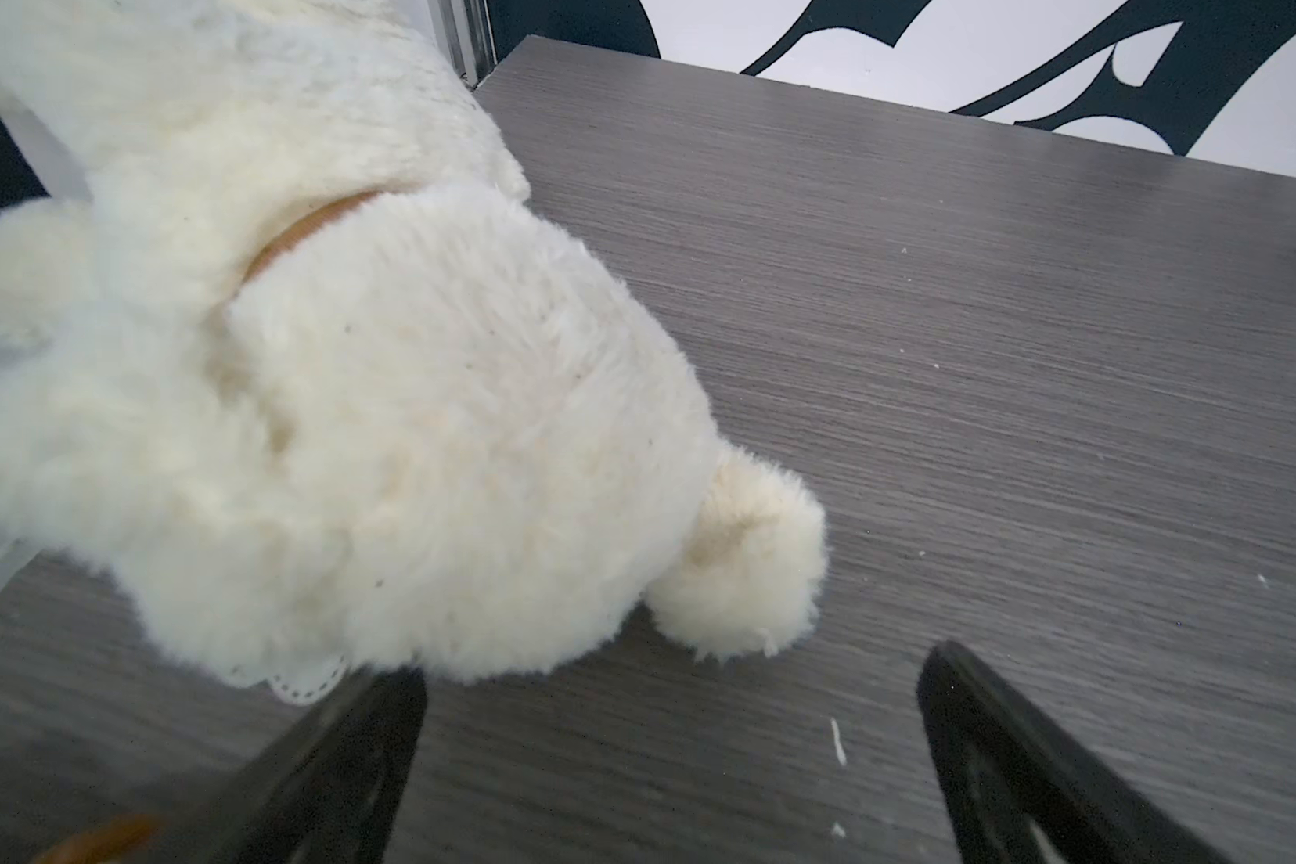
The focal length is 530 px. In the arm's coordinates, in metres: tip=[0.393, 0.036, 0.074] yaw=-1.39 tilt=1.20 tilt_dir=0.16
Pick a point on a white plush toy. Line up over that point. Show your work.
White plush toy: at (304, 372)
Where the gripper would land: (642, 742)
Offset right in the picture ≈ -0.061 m
Offset up in the picture ≈ 0.033 m
Picture right, in the arm's axes = (cos(yaw), sin(yaw)) = (cos(-1.39), sin(-1.39)) = (0.180, -0.984)
Picture up, in the arm's axes = (-sin(yaw), cos(yaw)) = (0.984, 0.180)
Move = offset right × picture right + offset up × picture up = -0.061 × (0.180, -0.984) + 0.033 × (0.984, 0.180) = (0.021, 0.066) m
New position = tip + move = (0.393, 0.036) + (0.021, 0.066) = (0.414, 0.102) m
Distance to move = √(0.021² + 0.066²) = 0.069 m
Lined up before moving (within 0.02 m)? 0.069 ≥ 0.02, so no
